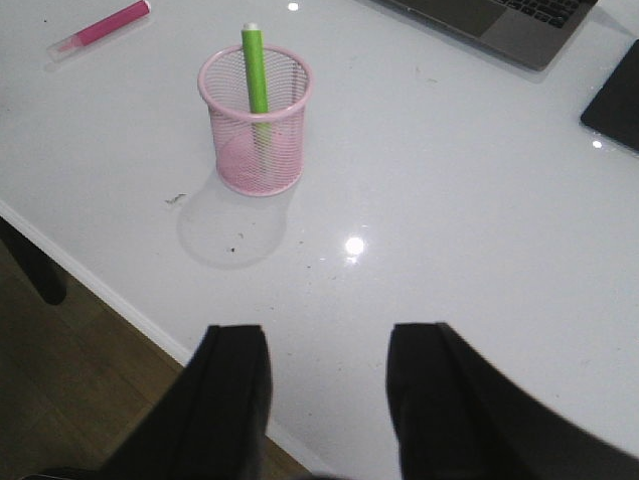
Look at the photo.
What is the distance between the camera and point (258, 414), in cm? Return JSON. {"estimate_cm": 9.5}
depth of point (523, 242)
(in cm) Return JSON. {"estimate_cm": 43.9}
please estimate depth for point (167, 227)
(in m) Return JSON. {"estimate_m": 0.423}
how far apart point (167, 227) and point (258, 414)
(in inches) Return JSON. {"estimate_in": 13.8}
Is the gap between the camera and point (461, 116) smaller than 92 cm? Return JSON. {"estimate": true}
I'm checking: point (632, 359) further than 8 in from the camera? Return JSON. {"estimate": true}
